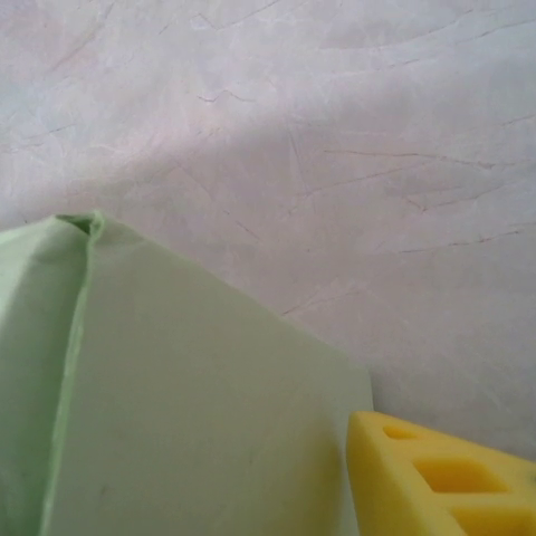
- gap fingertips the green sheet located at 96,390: 4.7 centimeters
